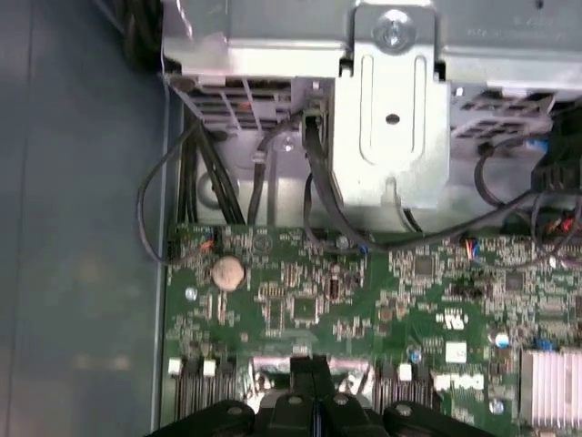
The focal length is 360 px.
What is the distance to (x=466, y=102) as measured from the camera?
0.171 meters

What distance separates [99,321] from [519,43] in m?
0.211

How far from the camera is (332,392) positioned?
0.116 metres

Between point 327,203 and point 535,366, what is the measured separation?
0.171 meters

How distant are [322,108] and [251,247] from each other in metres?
0.098

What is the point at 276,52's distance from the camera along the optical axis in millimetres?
151

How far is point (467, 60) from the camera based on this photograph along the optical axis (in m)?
0.150

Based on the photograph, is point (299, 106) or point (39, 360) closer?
point (39, 360)

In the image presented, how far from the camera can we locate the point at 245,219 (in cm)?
24.4

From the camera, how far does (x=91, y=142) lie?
142 mm

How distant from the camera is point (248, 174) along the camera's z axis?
24.7 centimetres

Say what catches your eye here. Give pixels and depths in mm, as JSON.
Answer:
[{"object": "motherboard", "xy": [300, 301], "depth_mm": 227}]

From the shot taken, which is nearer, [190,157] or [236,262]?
[236,262]

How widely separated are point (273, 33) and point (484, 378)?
0.762ft

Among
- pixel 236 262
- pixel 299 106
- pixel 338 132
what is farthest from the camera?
pixel 236 262

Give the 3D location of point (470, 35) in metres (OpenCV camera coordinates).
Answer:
(0.075, -0.077, 0.148)

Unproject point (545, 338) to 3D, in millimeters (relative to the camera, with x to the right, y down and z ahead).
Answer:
(162, 73, 226)

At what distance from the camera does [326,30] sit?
149 mm
